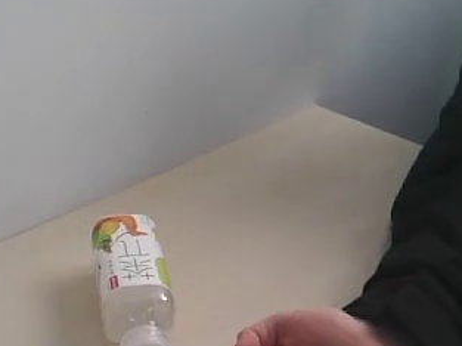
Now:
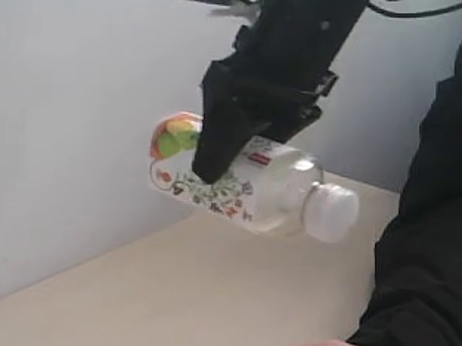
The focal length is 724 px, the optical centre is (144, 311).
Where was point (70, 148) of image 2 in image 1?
[61, 89]
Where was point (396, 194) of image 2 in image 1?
[418, 145]
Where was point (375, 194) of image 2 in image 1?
[389, 145]
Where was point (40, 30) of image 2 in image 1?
out of view
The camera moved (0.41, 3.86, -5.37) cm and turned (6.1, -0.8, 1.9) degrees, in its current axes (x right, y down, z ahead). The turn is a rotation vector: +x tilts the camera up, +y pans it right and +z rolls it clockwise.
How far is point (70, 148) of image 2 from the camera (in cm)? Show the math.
Match in image 1: (61, 89)
Lens distortion: small
With the camera's turn undone = (61, 89) rotated by (-6.1, 0.8, -1.9) degrees = (67, 174)
Disparity in y = 174 - 148 = 26 px
Pixels from centre = 174 - 311 = -137 px
Depth = (focal length · move down - pixels from centre · move ahead) / disparity = (724 · 3.86 - (-137) · (-5.37)) / 26 = (2794.64 - 735.69) / 26 = 2058.95 / 26 = 79.2 cm
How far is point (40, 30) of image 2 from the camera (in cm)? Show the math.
Match in image 1: out of view, so can't triangulate
Depth by eye ≈ 69.9 cm
